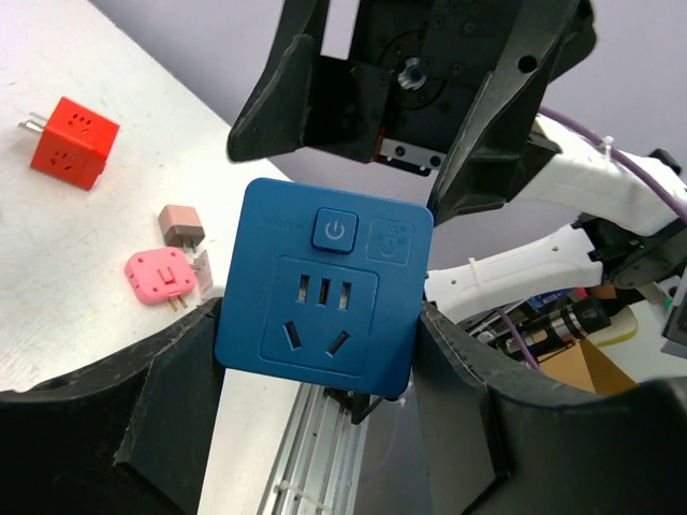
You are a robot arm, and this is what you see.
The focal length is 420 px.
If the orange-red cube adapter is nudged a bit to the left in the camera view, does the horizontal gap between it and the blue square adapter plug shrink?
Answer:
no
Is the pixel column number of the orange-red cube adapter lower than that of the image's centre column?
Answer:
yes
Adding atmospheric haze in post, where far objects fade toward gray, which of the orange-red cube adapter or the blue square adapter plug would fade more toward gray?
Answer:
the orange-red cube adapter
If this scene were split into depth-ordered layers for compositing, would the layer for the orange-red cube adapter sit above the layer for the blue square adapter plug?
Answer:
no
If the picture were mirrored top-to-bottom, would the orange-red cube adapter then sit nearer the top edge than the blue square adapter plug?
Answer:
no
